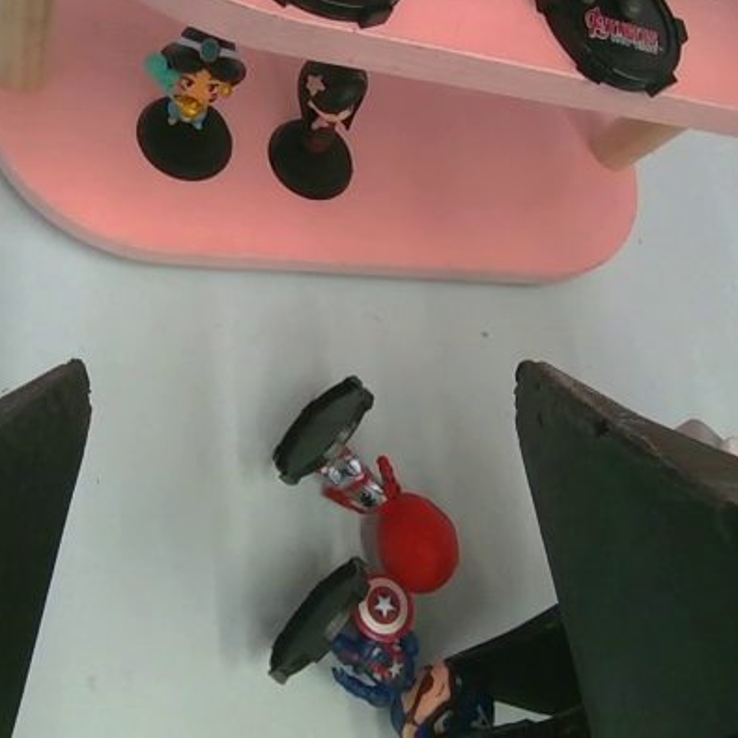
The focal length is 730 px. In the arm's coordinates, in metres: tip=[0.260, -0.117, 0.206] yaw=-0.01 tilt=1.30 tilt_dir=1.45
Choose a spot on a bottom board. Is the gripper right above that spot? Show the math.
Bottom board: pixel (477, 185)
Spot straight below the gripper: (133, 500)
Offset right in the picture: about 0.175 m
Offset up in the picture: about 0.179 m
Picture right, in the arm's axes = (cos(yaw), sin(yaw)) = (cos(-0.01), sin(-0.01)) = (1.000, -0.010)
Picture up, in the arm's axes = (-sin(yaw), cos(yaw)) = (0.010, 1.000)
Move = offset right * picture right + offset up * picture up = 0.175 * (1.000, -0.010) + 0.179 * (0.010, 1.000) = (0.177, 0.177) m
New position = tip + move = (0.260, -0.117) + (0.177, 0.177) = (0.437, 0.060) m
Length of the move = sqrt(0.177^2 + 0.177^2) = 0.250 m
Lined up (within 0.02 m)? 0.250 >= 0.02, so no
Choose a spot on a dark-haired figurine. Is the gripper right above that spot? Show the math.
Dark-haired figurine: pixel (198, 70)
Spot straight below the gripper: (133, 500)
Offset right in the picture: about -0.001 m
Offset up in the picture: about 0.170 m
Picture right, in the arm's axes = (cos(yaw), sin(yaw)) = (cos(-0.01), sin(-0.01)) = (1.000, -0.010)
Picture up, in the arm's axes = (-sin(yaw), cos(yaw)) = (0.010, 1.000)
Move = offset right * picture right + offset up * picture up = -0.001 * (1.000, -0.010) + 0.170 * (0.010, 1.000) = (0.001, 0.170) m
New position = tip + move = (0.260, -0.117) + (0.001, 0.170) = (0.261, 0.053) m
Length of the move = sqrt(0.001^2 + 0.170^2) = 0.170 m
Lined up (within 0.02 m)? 0.170 >= 0.02, so no
